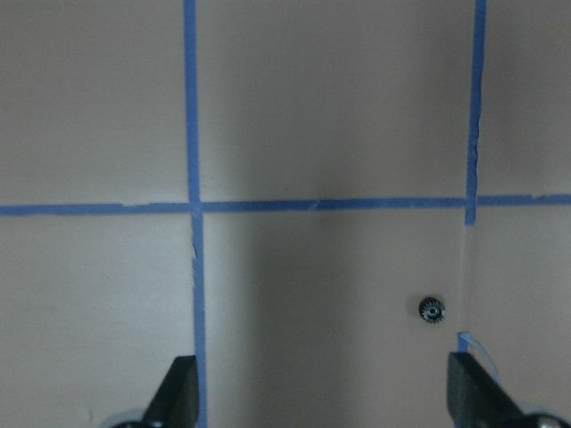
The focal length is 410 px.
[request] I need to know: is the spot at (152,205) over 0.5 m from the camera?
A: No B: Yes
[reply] A
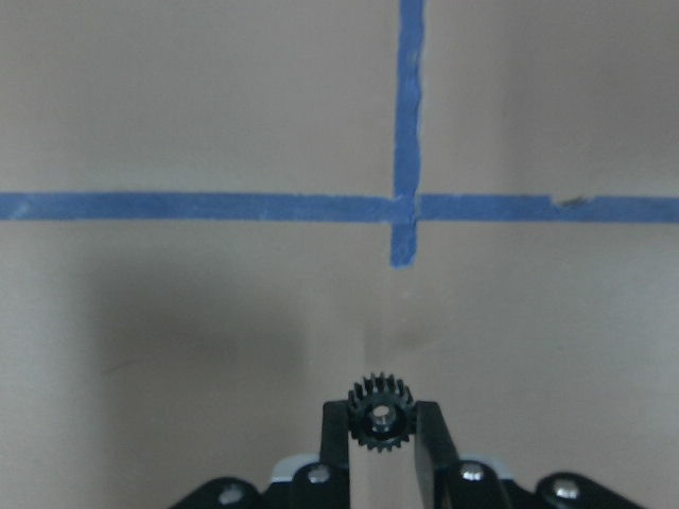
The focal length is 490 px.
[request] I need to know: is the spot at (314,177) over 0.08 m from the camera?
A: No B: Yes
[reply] B
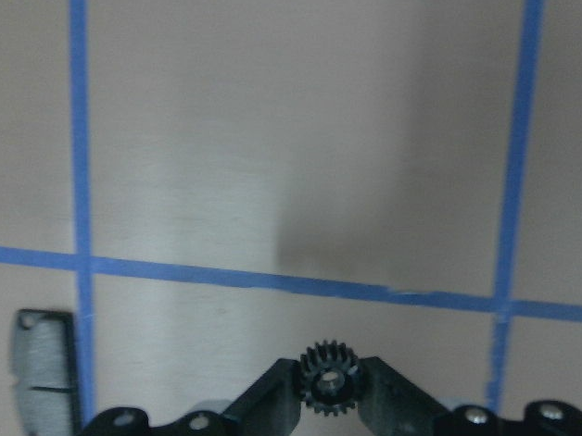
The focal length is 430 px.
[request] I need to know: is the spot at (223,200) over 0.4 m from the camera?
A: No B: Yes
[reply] A
